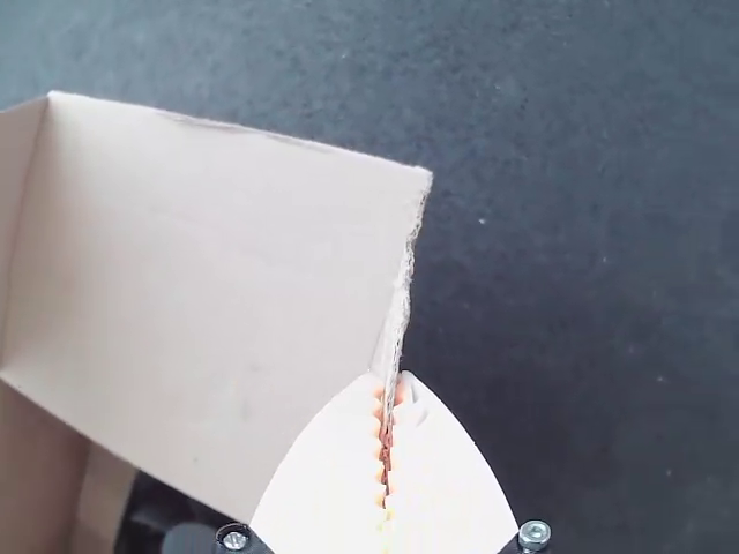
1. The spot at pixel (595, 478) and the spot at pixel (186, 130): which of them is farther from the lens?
the spot at pixel (595, 478)
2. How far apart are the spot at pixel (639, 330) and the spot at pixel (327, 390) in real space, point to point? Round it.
16 cm
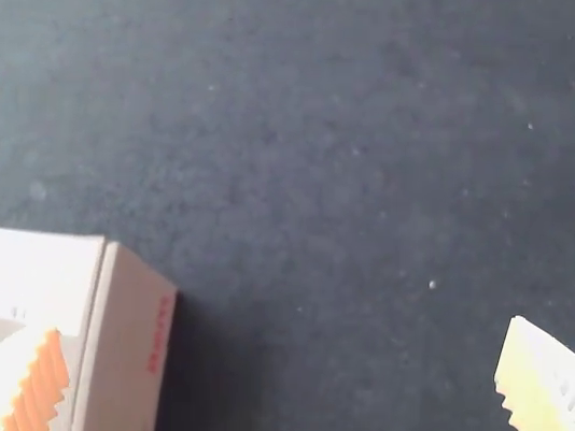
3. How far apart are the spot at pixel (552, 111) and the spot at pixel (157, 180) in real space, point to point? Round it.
27 cm
